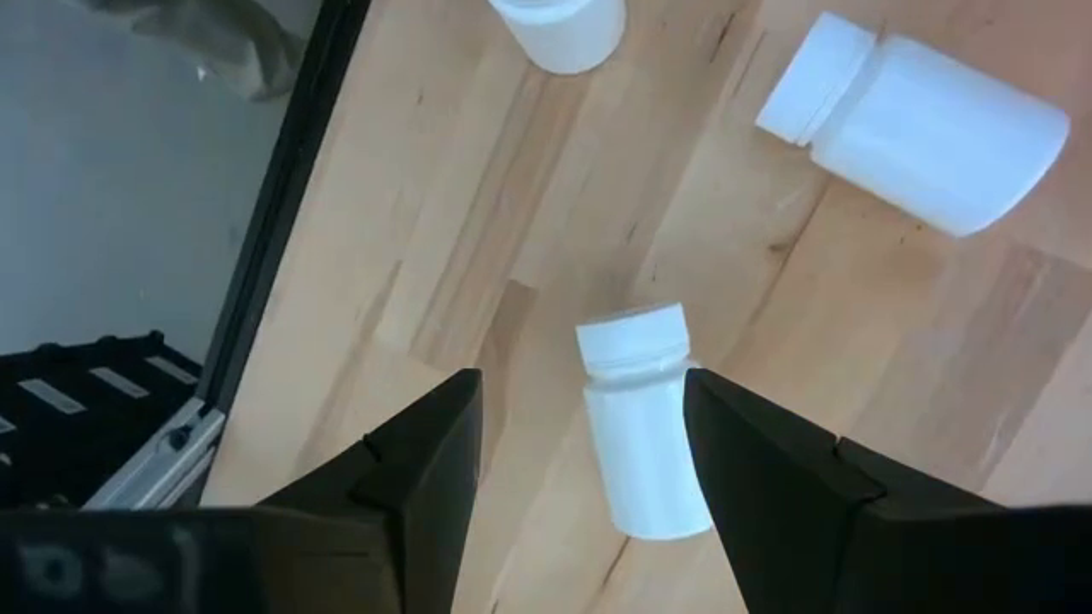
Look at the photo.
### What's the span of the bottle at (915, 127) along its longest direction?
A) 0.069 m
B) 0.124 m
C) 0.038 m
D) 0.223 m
A

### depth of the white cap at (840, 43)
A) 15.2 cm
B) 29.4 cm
A

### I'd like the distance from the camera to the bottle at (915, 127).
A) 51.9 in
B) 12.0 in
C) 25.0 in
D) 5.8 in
D

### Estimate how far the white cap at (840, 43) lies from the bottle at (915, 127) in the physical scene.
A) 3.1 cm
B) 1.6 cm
A

